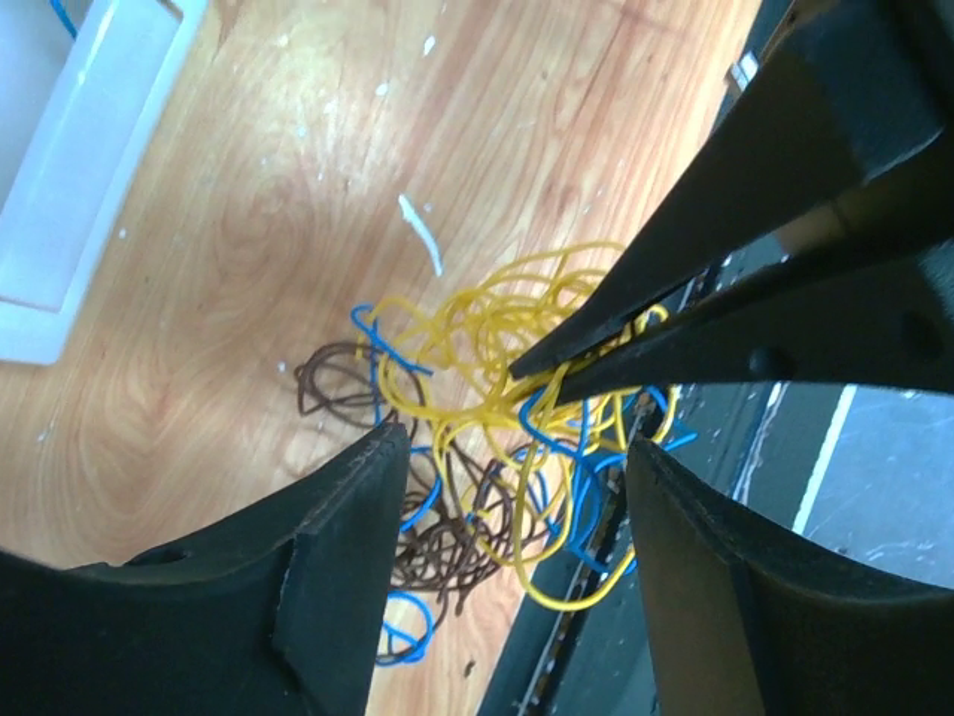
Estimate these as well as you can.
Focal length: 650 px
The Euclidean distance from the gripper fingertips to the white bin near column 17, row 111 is 180 millimeters.
